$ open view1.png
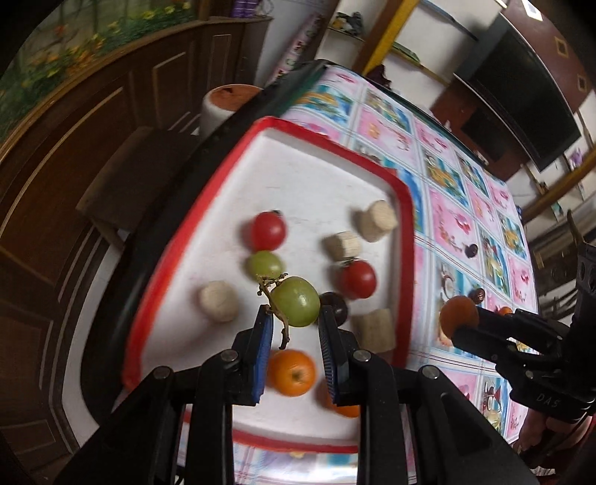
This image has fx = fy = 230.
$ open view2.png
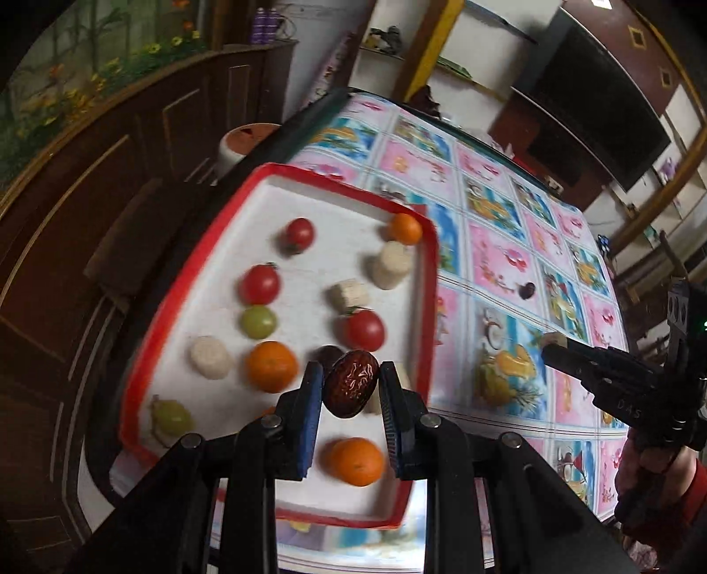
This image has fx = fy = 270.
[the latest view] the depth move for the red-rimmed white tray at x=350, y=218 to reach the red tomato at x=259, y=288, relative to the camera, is closer
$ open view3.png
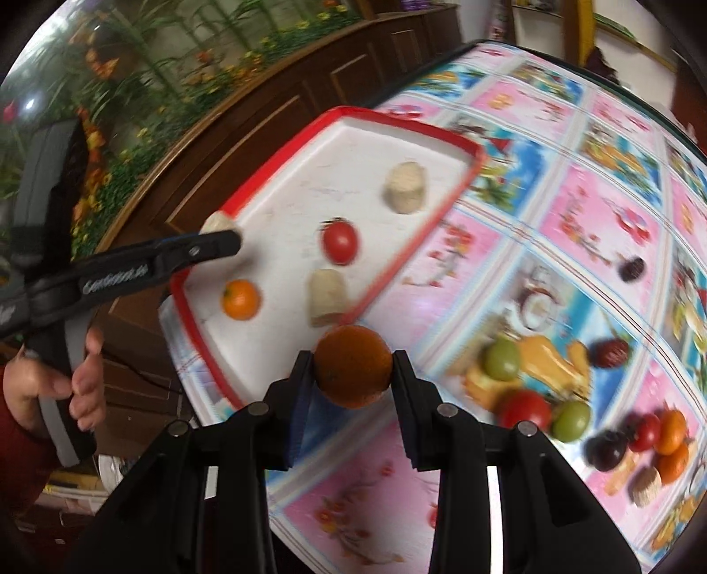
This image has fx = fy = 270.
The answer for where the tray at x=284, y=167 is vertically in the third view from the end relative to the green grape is up.
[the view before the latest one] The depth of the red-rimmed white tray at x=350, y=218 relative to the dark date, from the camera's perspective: farther.
